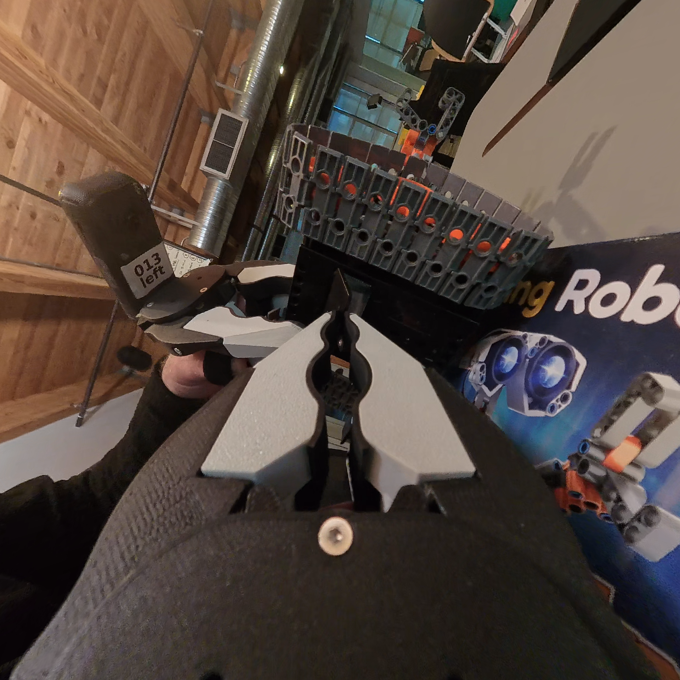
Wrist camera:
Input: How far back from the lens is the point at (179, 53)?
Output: 281.1 centimetres
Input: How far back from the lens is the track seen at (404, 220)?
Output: 12.0 centimetres
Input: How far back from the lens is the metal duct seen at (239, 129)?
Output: 312.6 centimetres
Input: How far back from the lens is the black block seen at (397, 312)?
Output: 15.9 centimetres
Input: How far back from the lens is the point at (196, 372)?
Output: 21.5 centimetres
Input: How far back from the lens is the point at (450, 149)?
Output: 445.3 centimetres
